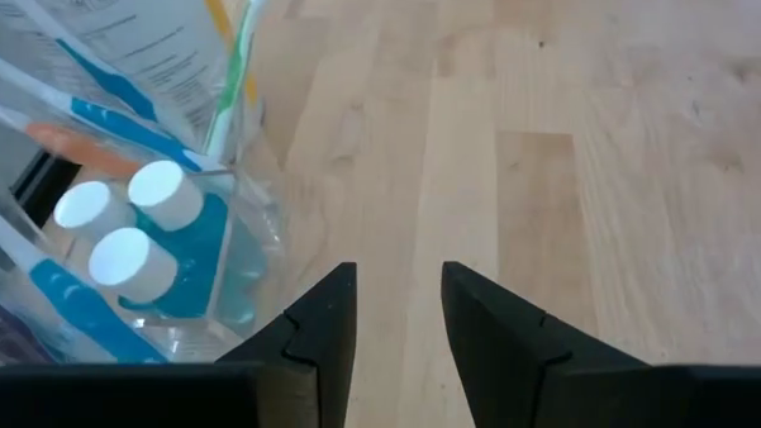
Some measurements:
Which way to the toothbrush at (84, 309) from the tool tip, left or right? left
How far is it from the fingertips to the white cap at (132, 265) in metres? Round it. approx. 0.09 m
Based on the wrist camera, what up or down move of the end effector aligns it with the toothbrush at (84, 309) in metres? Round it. 0.02 m down
